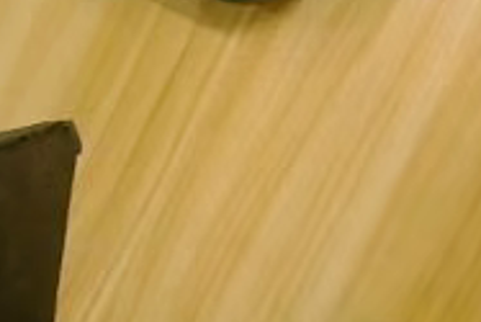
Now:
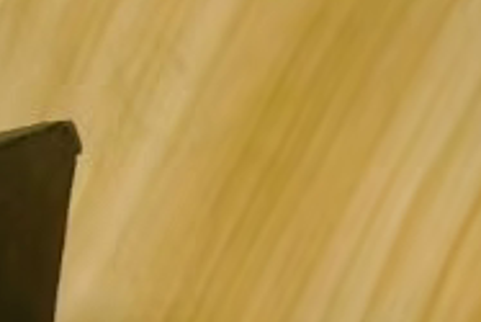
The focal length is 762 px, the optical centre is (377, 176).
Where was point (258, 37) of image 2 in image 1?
[373, 308]
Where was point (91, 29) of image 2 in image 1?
[212, 294]
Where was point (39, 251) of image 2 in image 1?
on the gripper
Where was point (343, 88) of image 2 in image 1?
out of view
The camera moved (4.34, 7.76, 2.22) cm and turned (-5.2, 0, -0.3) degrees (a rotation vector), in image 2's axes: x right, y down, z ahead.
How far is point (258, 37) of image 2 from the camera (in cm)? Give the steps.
In image 1: (373, 308)
Lens distortion: small
Without the rotation = (373, 308) rotated by (5.2, 0, 0.3) degrees = (373, 238)
Parallax in y = 238 - 37 = 201 px
Pixels from centre = 238 - 176 = 62 px
Depth = (focal length * move down - pixels from centre * move ahead) / parallax = (762 * 7.76 - 62 * 2.22) / 201 = (5913.12 - 137.64) / 201 = 5775.48 / 201 = 28.7 cm
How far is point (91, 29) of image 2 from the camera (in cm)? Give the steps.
In image 1: (212, 294)
Lens distortion: small
Without the rotation = (212, 294) rotated by (5.2, 0, 0.3) degrees = (213, 223)
Parallax in y = 223 - 29 = 194 px
Pixels from centre = 223 - 176 = 47 px
Depth = (focal length * move down - pixels from centre * move ahead) / parallax = (762 * 7.76 - 47 * 2.22) / 194 = (5913.12 - 104.34) / 194 = 5808.78 / 194 = 29.9 cm
